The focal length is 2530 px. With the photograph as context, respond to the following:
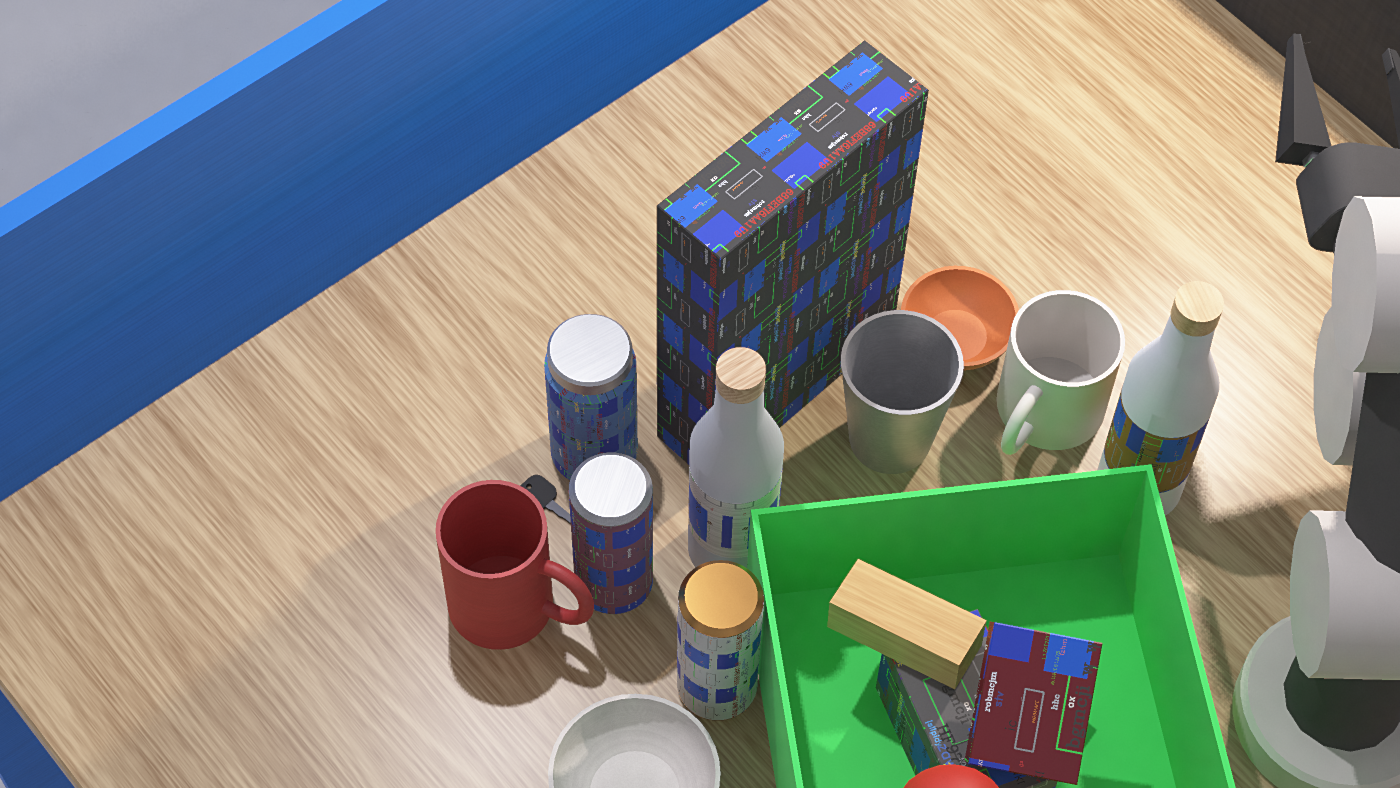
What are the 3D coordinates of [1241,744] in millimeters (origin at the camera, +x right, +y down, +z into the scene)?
(353, 229, 1650)

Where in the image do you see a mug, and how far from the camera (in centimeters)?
(500, 544), 170.0 centimeters

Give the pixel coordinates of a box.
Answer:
(788, 241)

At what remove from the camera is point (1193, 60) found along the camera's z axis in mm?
1948

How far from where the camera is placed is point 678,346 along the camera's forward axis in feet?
5.379

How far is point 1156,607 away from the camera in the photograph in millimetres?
1635

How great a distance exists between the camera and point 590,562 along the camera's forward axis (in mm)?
1636

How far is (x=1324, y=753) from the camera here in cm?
161.5

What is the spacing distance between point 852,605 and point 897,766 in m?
0.125

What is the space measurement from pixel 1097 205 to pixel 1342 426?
389 millimetres

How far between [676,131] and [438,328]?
0.805 ft

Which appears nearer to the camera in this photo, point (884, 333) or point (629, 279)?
point (884, 333)

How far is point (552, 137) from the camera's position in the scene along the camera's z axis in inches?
79.62

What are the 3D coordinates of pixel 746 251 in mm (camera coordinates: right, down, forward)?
(28, -86, 1530)

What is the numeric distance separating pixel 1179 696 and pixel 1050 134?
49.6cm

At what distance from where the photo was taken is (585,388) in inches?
64.34

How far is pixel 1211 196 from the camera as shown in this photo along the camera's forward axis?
1882 millimetres

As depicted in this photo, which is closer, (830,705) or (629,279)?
(830,705)

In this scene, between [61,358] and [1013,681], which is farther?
[61,358]
